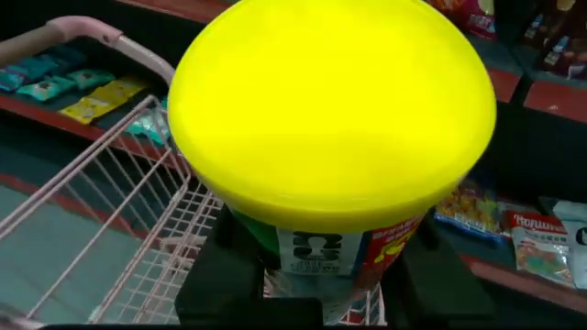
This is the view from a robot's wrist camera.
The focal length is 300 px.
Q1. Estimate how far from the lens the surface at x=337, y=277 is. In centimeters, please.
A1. About 7.6 cm from the camera.

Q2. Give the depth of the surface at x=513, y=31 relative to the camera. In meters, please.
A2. That's 0.533 m.

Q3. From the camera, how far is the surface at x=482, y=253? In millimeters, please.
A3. 687 mm.

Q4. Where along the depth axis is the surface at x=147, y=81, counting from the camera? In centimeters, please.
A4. Roughly 95.4 cm.

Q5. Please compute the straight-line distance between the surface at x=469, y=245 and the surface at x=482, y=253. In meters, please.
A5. About 0.033 m, straight-line.

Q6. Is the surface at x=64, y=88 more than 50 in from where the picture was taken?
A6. No.

